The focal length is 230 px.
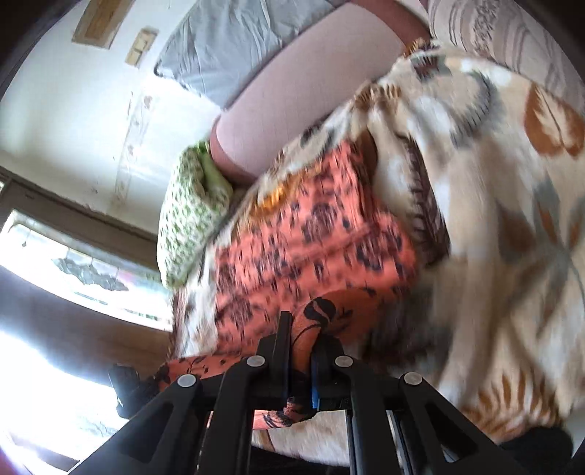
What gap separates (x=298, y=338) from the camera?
3.80 inches

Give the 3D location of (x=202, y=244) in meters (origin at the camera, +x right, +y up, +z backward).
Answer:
(-0.334, 0.047, -0.747)

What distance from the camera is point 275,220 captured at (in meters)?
0.46

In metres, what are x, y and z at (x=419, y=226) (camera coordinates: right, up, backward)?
(0.147, 0.037, -0.240)

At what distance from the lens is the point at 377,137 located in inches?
12.97

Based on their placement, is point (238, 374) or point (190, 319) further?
point (190, 319)

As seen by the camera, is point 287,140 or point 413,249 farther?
point 287,140

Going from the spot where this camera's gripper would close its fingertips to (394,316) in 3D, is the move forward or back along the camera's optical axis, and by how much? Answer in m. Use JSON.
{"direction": "forward", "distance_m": 0.098}

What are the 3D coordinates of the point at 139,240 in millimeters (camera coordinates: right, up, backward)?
(-999, 107, -1175)

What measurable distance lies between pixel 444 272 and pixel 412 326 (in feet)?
0.21

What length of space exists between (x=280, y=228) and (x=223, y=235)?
0.33 m

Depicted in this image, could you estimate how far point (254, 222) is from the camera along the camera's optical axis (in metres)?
0.54

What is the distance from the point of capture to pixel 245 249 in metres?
0.51

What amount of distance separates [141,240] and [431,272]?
4.925 feet

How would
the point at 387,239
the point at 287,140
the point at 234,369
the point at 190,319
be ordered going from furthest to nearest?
the point at 190,319 > the point at 287,140 > the point at 387,239 > the point at 234,369

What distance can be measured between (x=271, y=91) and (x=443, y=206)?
54.6 centimetres

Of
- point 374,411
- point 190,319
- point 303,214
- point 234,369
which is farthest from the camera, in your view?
point 190,319

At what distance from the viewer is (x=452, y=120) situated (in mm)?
214

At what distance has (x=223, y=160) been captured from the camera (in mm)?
673

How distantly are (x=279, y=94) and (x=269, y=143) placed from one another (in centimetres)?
15.3

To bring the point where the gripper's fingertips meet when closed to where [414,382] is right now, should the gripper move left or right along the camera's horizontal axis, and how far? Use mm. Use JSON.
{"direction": "right", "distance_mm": 41}

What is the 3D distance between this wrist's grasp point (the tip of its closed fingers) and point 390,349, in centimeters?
14.5

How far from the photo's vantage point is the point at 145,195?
1.07 m

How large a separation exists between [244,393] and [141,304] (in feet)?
4.45

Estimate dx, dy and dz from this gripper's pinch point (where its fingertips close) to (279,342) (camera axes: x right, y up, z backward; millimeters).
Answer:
(-9, -1, 36)

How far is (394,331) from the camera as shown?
0.721ft

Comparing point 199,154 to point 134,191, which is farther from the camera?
point 134,191
